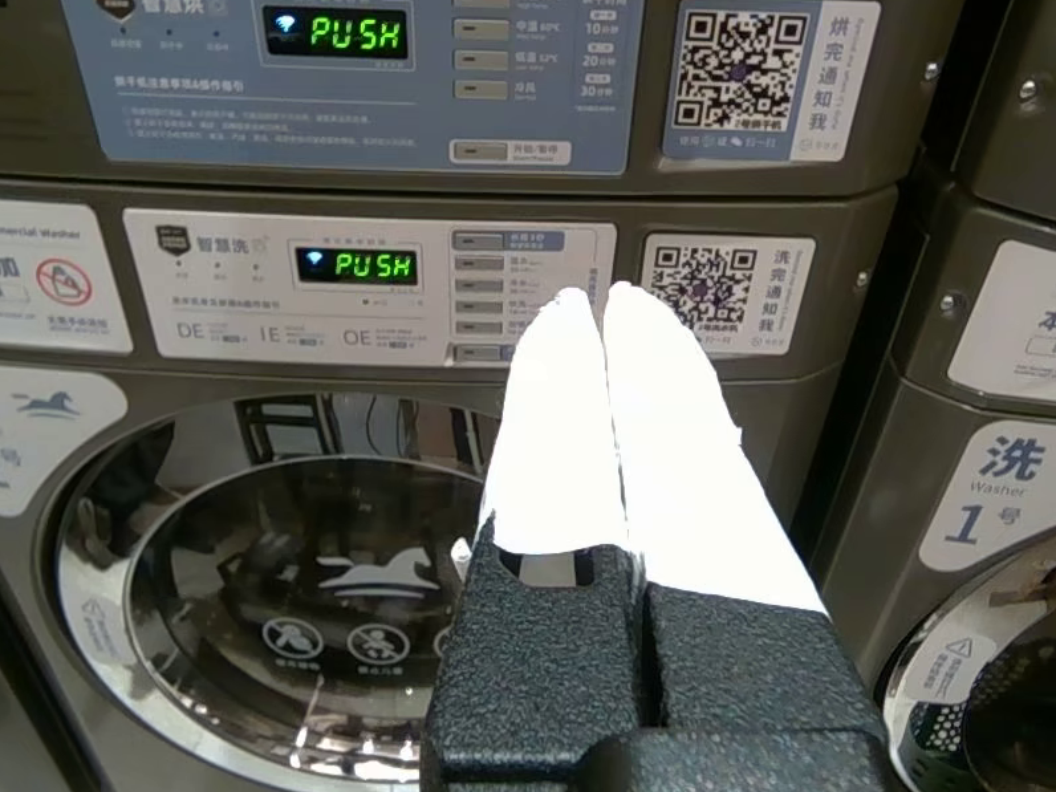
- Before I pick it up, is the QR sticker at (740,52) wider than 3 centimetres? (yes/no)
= yes
